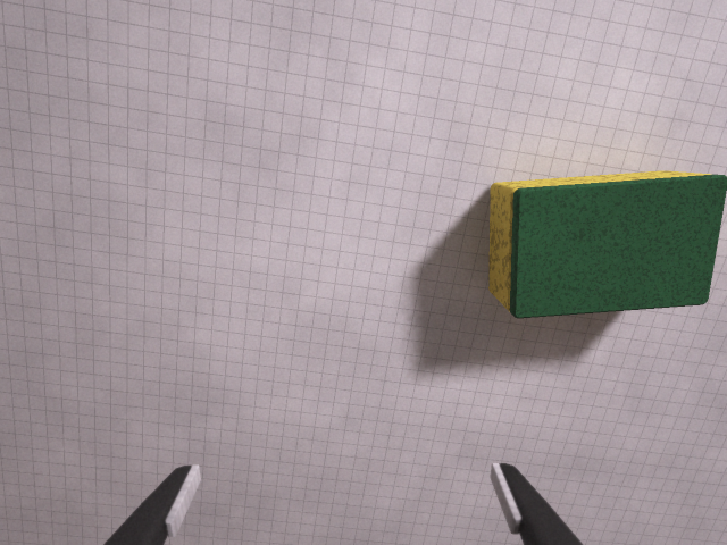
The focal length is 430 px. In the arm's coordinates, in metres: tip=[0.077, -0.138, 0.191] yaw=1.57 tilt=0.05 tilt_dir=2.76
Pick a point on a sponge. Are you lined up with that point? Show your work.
Sponge: pixel (604, 242)
Where the gripper would land: (348, 294)
Offset right in the image ~ 0.112 m
Offset up in the image ~ 0.037 m
Image right, in the arm's axes = (cos(yaw), sin(yaw)) = (cos(1.57), sin(1.57)) = (0.001, 1.000)
Image up, in the arm's axes = (-sin(yaw), cos(yaw)) = (-1.000, 0.001)
Move = offset right * image right + offset up * image up = 0.112 * (0.001, 1.000) + 0.037 * (-1.000, 0.001) = (-0.037, 0.112) m
Target = tip + move = (0.077, -0.138) + (-0.037, 0.112) = (0.040, -0.026) m
Distance to move = sqrt((-0.037)**2 + 0.112**2) = 0.118 m
Lined up (within 0.02 m)? 0.118 >= 0.02, so no
